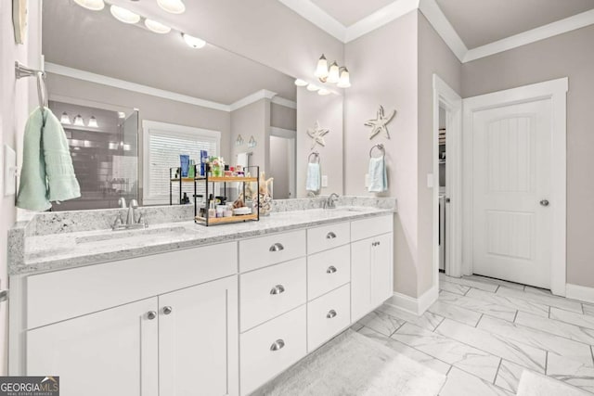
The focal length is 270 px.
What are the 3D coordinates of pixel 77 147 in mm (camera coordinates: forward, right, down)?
(1289, -1046, -239)

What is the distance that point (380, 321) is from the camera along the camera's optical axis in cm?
219

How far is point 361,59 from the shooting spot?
2613 mm

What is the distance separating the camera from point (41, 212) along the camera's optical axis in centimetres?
120

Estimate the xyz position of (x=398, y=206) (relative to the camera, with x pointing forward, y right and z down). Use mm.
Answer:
(2365, 889, 73)

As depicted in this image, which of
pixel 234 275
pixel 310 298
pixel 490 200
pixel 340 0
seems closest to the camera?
pixel 234 275

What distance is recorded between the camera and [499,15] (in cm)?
248

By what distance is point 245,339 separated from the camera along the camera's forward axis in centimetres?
125

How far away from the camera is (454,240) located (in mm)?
3182

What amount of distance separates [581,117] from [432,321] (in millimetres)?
2337

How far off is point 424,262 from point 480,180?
1467mm

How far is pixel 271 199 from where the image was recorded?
2049 mm

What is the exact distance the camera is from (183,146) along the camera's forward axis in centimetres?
164

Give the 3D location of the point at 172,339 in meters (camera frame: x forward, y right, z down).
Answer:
(1.02, -0.47, 0.54)

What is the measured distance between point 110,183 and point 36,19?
776 millimetres

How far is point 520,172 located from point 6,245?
386cm

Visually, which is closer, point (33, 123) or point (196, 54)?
point (33, 123)

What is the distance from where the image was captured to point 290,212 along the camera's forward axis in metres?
2.21

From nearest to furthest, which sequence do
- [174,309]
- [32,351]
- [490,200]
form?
1. [32,351]
2. [174,309]
3. [490,200]

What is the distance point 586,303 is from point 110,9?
4211 mm

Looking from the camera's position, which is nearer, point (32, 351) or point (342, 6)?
point (32, 351)

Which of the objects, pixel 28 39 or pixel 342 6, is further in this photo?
pixel 342 6

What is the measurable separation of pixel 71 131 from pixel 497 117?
3752mm
